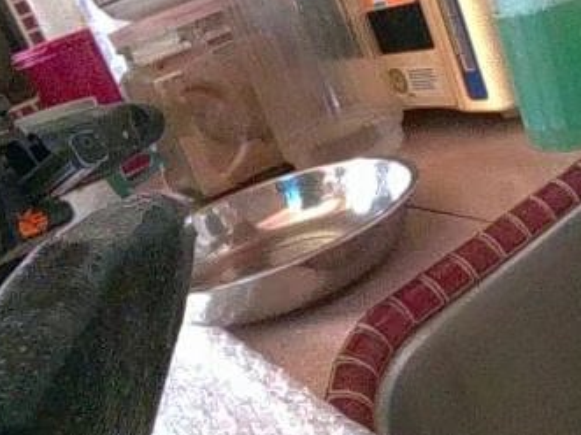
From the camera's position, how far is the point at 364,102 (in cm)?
48.9

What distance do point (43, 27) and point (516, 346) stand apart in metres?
0.761

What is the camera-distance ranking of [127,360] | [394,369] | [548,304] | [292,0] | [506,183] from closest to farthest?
1. [127,360]
2. [394,369]
3. [548,304]
4. [506,183]
5. [292,0]

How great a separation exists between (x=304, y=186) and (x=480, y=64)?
130 mm

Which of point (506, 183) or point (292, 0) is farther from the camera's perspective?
point (292, 0)

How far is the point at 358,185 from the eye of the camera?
409mm

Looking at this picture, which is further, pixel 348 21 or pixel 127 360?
pixel 348 21

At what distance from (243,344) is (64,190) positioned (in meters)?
0.102

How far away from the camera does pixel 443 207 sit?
0.377 metres

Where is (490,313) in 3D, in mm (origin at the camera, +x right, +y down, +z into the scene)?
(92, 44, 317)

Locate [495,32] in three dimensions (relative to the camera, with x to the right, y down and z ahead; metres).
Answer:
(0.118, -0.106, 0.388)

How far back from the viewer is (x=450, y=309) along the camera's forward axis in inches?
12.08

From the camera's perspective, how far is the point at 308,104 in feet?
1.657

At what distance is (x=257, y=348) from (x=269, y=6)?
0.253 m

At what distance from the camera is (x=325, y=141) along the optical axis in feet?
1.649

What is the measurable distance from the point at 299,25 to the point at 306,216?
5.50 inches

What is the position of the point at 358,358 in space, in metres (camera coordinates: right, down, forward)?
(0.028, 0.056, 0.283)

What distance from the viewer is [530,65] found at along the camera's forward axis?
0.365m

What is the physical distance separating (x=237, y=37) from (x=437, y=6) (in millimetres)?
147

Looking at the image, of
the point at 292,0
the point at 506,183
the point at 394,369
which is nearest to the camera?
the point at 394,369

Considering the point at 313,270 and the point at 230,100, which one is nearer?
the point at 313,270

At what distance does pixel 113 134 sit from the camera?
12.77 inches

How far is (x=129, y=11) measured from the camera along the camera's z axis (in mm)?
508
